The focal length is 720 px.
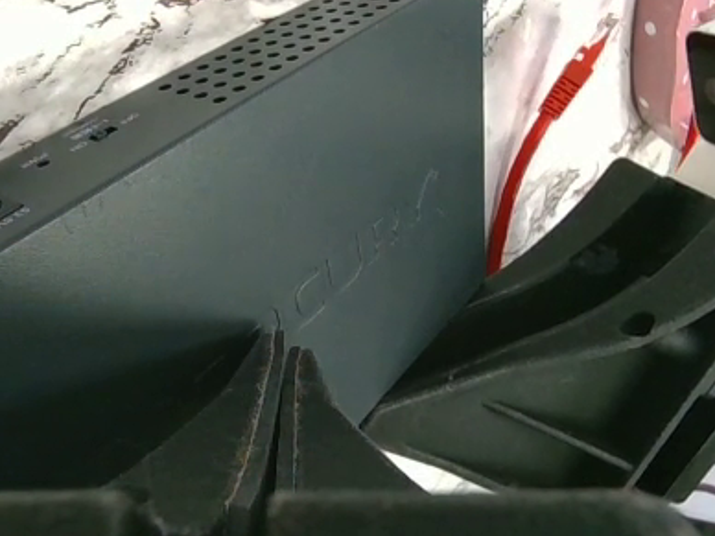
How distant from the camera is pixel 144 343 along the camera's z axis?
0.395ft

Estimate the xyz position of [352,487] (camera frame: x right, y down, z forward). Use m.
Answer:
(-0.001, 0.023, 0.076)

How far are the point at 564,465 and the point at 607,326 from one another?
4.9 cm

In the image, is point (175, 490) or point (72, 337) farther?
point (72, 337)

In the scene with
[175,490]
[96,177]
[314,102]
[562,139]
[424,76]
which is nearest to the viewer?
[175,490]

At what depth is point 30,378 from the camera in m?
0.10

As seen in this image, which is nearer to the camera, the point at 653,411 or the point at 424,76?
the point at 424,76

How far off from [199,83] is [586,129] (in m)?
0.25

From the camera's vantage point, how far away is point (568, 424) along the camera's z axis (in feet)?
0.71

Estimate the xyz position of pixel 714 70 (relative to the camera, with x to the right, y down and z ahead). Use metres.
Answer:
(0.110, -0.061, 0.228)

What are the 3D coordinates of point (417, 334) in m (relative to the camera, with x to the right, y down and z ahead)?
(0.017, 0.019, 0.205)

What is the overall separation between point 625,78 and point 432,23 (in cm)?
23.8

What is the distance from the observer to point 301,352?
134 mm

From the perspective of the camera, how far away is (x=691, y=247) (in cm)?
20.5

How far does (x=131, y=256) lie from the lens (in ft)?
0.37

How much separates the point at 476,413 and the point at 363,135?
9.3cm

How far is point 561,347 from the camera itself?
0.20 meters

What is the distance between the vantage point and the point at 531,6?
261mm

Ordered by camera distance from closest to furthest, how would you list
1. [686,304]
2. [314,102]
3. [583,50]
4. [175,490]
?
[175,490]
[314,102]
[686,304]
[583,50]

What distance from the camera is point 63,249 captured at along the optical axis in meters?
0.10

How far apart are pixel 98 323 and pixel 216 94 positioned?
45 mm

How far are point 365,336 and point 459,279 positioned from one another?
4.8cm

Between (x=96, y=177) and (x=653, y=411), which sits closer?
(x=96, y=177)
